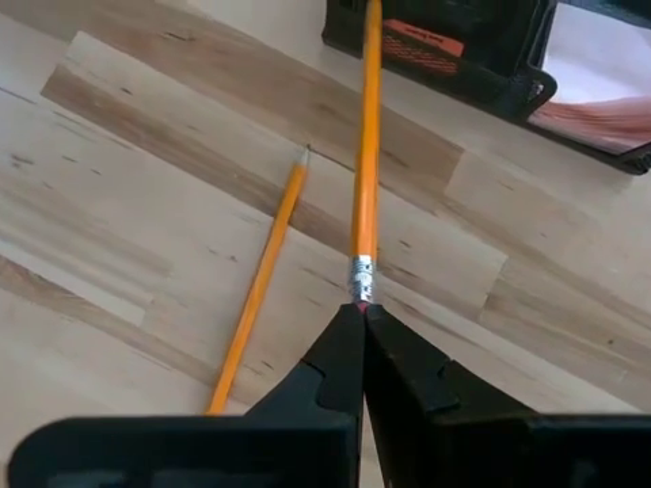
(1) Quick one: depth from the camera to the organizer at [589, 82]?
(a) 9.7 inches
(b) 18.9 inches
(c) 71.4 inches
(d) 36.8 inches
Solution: (a)
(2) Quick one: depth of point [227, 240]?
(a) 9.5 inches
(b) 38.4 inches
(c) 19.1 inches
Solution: (a)
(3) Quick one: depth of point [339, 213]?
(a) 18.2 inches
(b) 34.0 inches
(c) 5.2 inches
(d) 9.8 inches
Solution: (d)
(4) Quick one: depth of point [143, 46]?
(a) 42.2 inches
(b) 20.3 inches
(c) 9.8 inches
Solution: (c)
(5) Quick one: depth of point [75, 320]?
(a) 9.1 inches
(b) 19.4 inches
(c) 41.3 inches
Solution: (a)
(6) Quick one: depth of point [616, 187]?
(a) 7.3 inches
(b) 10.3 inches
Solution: (b)
